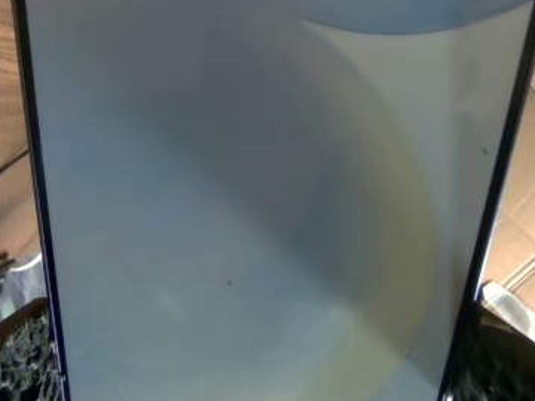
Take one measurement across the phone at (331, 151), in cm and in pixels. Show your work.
Real size ≈ 7.4 cm
Edge pixels: (31, 151), (511, 151)
Apparent size = 511 - 31 = 480 px
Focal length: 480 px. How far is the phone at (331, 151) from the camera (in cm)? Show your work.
Depth = focal length * real size / apparent size = 480 * 7.4 / 480 = 7.4 cm
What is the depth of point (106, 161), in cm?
7.6
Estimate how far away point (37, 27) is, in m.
0.07
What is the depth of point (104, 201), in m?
0.08
